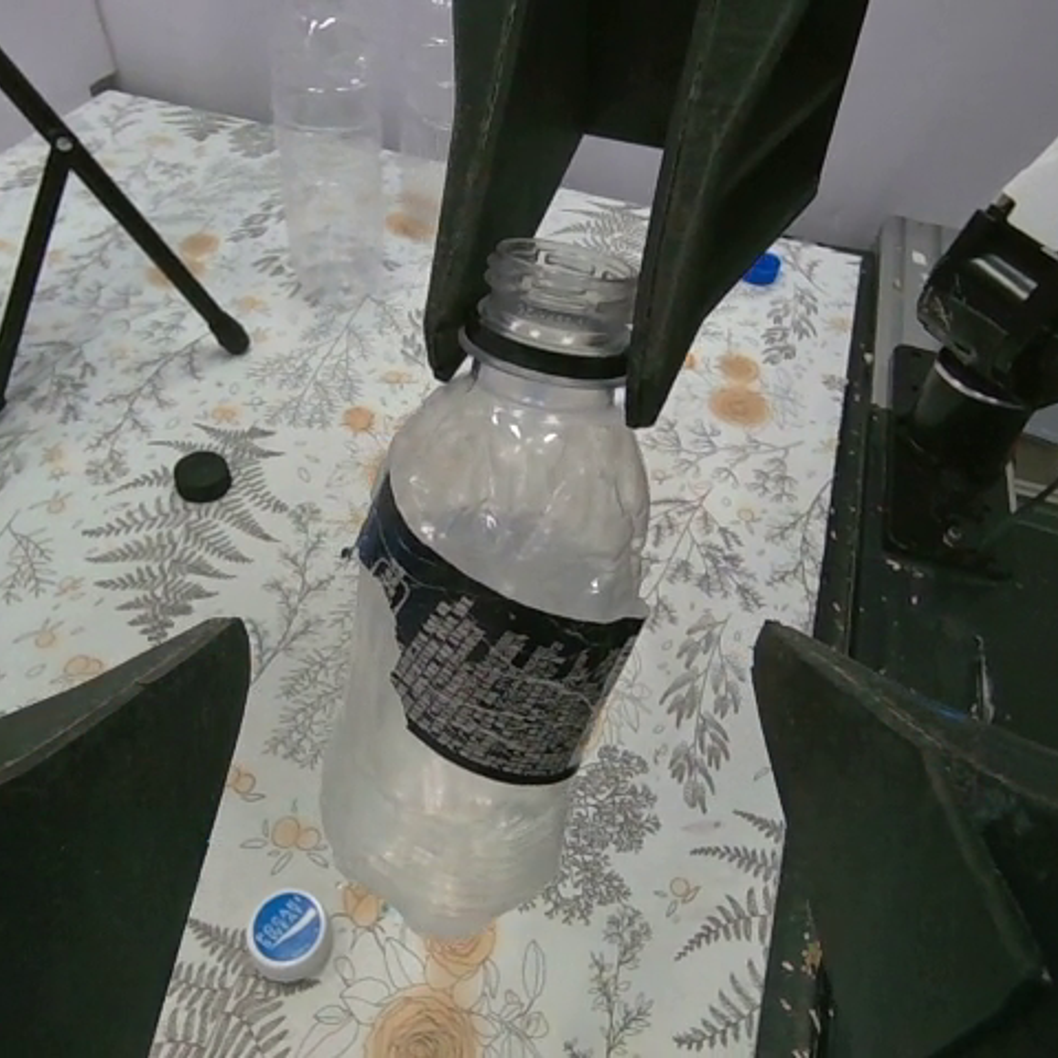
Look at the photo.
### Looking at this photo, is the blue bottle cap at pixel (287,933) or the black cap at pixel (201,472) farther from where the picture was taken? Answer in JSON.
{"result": "black cap"}

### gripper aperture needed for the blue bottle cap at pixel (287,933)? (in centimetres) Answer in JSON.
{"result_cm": 3.0}

